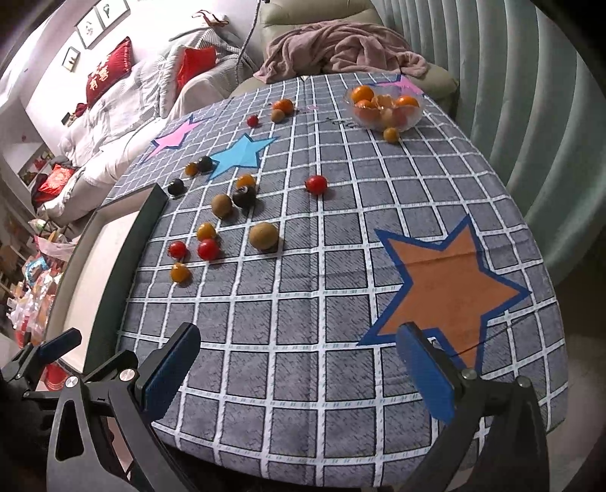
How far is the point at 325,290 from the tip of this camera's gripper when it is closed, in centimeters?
5.8

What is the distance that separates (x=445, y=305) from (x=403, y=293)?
0.037 metres

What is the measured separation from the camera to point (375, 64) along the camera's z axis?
2.061ft

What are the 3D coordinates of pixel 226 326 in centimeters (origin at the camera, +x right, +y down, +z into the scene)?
(-6.0, 5.7, 18.5)

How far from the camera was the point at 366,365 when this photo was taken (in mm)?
144

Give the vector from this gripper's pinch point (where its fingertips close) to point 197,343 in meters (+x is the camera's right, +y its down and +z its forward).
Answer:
(-0.051, 0.006, -0.027)

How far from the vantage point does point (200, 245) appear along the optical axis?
0.717 feet

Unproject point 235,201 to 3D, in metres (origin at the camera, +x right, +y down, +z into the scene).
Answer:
(-0.068, -0.063, 0.246)

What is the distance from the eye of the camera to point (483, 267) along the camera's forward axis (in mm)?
155

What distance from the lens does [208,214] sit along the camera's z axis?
0.885ft

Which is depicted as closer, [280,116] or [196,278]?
[196,278]

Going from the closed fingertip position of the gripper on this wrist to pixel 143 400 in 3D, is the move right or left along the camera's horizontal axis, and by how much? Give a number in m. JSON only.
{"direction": "left", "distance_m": 0.054}

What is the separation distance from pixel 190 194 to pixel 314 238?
0.205 meters

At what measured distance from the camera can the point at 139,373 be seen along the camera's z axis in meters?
0.065

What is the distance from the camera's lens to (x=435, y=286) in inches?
6.34

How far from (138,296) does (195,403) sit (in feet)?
0.489

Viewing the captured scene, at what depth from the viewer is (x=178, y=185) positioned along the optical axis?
0.308 meters

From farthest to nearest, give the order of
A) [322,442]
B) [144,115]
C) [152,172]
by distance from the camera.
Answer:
[144,115] > [152,172] > [322,442]

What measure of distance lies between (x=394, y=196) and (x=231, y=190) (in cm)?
19.7

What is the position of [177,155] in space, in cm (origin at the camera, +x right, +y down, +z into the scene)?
(-25.2, -21.7, 41.0)

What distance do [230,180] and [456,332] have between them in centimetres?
30.7

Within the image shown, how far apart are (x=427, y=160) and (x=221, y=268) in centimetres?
27.2

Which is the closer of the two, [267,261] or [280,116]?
[267,261]

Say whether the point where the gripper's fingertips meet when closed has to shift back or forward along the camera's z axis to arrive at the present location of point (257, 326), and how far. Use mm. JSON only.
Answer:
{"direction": "forward", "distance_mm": 51}

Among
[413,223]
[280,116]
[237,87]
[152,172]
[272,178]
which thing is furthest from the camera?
[237,87]

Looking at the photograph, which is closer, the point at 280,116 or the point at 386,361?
the point at 386,361

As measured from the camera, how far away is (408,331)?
94 mm
